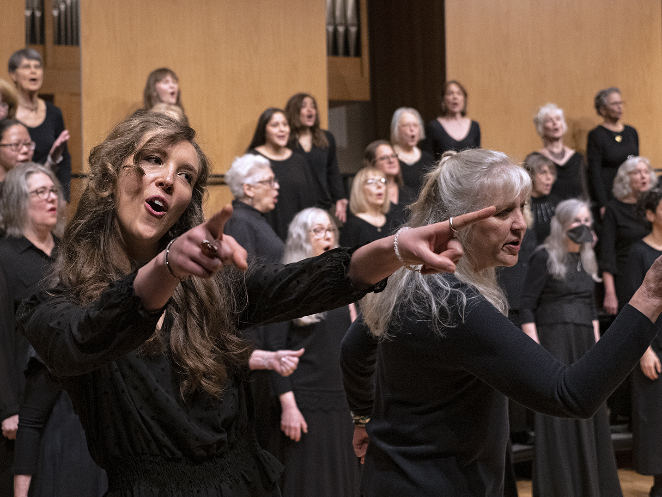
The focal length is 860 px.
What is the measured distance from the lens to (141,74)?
5.82 m

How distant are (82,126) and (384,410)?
427 cm

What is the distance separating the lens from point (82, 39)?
5.64m

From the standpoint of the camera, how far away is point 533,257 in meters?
4.38

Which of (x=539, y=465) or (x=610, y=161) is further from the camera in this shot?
(x=610, y=161)

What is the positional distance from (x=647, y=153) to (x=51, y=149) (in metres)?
5.05

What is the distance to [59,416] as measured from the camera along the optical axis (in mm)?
2595

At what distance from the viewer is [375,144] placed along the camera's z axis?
527cm

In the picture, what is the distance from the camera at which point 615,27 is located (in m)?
7.51

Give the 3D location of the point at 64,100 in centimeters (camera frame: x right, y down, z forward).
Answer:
(-249, -138, 798)

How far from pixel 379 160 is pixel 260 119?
758 millimetres

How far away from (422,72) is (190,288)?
7157 millimetres

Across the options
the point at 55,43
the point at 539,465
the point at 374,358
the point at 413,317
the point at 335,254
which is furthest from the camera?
the point at 55,43

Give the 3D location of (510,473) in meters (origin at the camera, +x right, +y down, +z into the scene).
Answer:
(0.80, 1.00, 3.88)

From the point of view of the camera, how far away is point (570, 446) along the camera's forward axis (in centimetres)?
410

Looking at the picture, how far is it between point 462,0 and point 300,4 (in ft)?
4.85

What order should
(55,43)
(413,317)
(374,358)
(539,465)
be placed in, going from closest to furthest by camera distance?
(413,317) < (374,358) < (539,465) < (55,43)

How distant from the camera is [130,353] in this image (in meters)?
1.37

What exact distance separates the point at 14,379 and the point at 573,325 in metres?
2.62

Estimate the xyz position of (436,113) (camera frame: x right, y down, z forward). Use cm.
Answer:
(98, -126, 808)

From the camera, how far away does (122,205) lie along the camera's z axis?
139 cm

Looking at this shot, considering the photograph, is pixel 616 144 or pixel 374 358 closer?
pixel 374 358

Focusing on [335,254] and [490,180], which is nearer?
[335,254]
